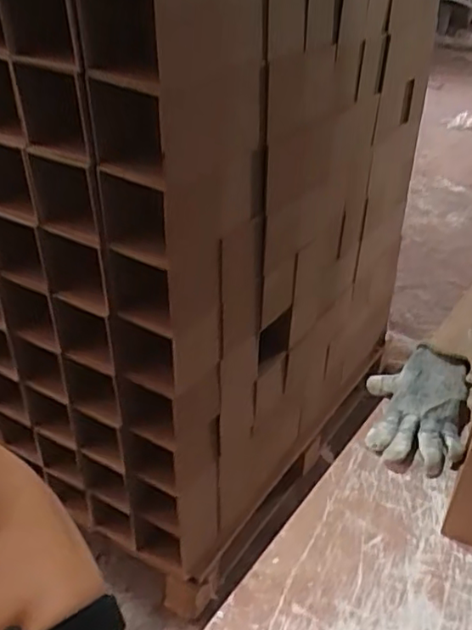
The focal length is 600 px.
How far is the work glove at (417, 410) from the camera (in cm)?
70.9
